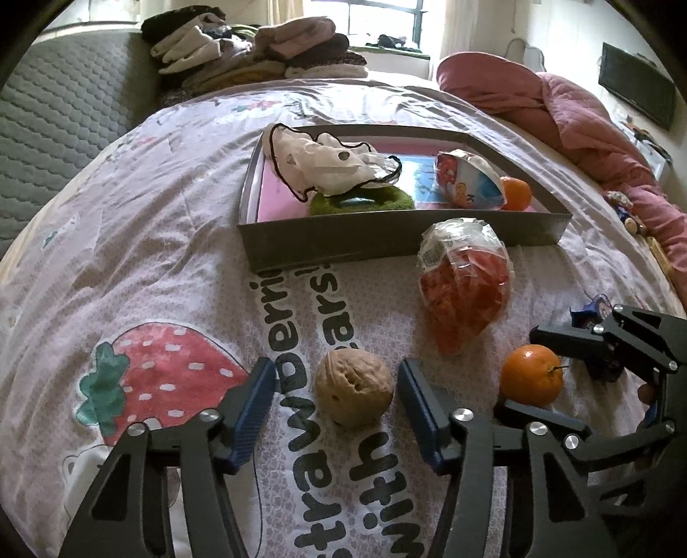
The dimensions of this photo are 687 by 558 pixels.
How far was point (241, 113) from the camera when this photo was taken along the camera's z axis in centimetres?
42.5

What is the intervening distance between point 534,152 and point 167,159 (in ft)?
2.17

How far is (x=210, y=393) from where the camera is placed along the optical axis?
110 millimetres

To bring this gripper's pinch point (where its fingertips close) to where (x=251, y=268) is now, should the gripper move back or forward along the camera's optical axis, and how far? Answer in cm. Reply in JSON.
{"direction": "forward", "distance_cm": 3.8}

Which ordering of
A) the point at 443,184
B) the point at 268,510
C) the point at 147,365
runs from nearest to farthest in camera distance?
1. the point at 268,510
2. the point at 147,365
3. the point at 443,184

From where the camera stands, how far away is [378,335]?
13.8cm

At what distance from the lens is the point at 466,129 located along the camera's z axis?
1.357ft

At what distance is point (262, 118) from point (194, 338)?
44.6cm

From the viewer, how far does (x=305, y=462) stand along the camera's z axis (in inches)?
3.89

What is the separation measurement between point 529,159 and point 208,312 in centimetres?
56.9

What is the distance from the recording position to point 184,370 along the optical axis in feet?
0.38

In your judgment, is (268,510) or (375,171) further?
(375,171)

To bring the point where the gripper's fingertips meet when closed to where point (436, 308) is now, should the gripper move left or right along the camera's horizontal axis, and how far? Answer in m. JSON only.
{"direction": "right", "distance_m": 0.046}

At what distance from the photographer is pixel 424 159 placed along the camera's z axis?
11.38 inches

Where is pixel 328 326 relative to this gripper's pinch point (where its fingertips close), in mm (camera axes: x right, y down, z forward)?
(-6, -18, 11)

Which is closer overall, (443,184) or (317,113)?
(443,184)

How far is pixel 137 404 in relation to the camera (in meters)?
0.10

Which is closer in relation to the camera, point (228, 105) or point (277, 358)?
point (277, 358)

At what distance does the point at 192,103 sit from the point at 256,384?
2.984ft

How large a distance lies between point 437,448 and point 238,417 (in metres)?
0.06

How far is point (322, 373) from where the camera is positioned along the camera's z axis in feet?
0.35

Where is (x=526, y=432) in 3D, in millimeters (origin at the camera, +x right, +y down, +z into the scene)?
(61, 45, 62)

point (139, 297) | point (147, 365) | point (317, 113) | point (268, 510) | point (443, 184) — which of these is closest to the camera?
point (268, 510)

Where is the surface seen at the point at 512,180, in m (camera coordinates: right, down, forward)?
(0.170, -0.112, 0.203)

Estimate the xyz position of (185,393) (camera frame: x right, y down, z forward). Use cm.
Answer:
(-7.5, 4.8, 10.7)

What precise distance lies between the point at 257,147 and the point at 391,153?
0.535 ft

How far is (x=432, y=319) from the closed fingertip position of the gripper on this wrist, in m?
0.05
